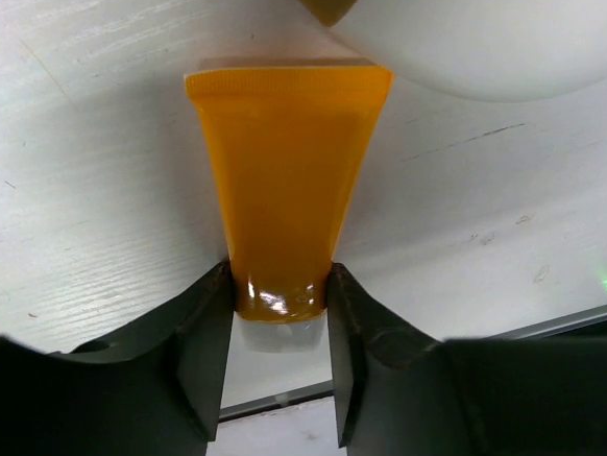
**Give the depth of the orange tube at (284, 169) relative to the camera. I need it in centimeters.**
10.6 cm

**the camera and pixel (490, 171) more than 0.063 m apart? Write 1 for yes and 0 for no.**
1

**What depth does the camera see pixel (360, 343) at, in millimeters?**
77 mm

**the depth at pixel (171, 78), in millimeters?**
94 mm

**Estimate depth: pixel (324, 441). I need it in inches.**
12.6 in

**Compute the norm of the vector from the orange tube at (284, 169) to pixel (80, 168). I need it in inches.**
2.1 in

